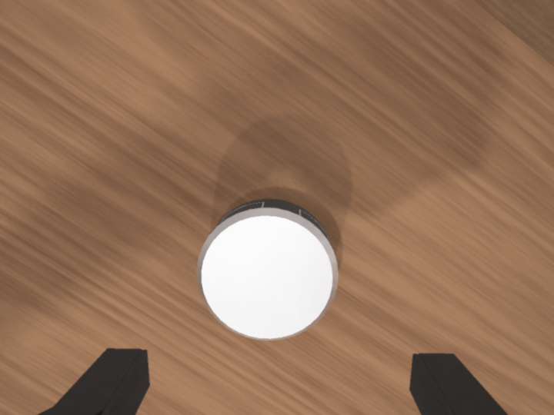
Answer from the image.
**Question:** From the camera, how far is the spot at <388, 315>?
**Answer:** 264 mm.

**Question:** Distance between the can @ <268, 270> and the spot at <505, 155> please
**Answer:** 165 mm.

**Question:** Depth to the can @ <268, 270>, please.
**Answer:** 222 mm.

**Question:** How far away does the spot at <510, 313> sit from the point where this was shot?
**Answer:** 261 mm.

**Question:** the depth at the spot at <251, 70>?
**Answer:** 231 mm.

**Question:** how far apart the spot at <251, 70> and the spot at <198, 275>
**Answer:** 128 mm.

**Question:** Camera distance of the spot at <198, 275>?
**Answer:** 226 mm.

